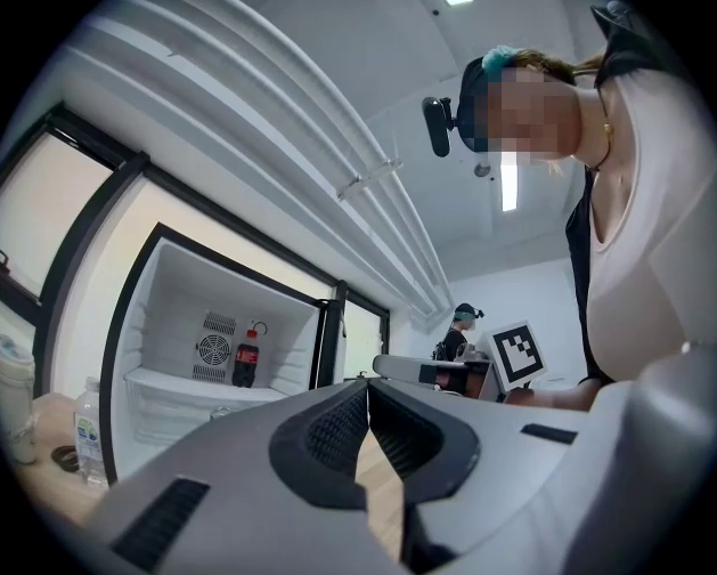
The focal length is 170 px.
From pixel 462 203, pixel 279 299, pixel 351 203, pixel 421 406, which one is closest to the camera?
pixel 421 406

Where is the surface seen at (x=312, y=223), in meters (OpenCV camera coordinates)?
(-0.293, -0.415, 1.050)

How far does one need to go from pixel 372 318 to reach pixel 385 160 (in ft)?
5.013

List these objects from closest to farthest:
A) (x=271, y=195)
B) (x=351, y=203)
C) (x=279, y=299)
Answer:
(x=279, y=299) < (x=271, y=195) < (x=351, y=203)

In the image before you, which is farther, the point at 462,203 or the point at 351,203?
the point at 462,203

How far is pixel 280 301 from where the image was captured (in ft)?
1.307

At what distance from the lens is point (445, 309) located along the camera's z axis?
2636 mm

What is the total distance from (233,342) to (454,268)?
10.626 feet

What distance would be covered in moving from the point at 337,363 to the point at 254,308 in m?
0.286

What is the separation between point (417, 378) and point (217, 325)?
513 mm

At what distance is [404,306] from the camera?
208.2cm

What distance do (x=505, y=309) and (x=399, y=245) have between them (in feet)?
7.052

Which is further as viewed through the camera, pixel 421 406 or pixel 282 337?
pixel 282 337

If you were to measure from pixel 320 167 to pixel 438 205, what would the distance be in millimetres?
2105

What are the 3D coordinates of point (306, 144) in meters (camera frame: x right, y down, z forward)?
(-0.264, -0.715, 0.696)

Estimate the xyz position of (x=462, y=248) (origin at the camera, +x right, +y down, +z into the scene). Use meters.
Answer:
(1.944, -0.746, 2.892)

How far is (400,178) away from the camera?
198.0 cm

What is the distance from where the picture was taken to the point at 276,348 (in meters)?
0.484

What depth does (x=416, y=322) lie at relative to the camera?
2406mm

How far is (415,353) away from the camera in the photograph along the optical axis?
2112mm

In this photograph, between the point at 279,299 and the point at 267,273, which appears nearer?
the point at 279,299

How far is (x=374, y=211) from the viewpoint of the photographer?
108.2 cm

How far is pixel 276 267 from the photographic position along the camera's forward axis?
3.731 feet
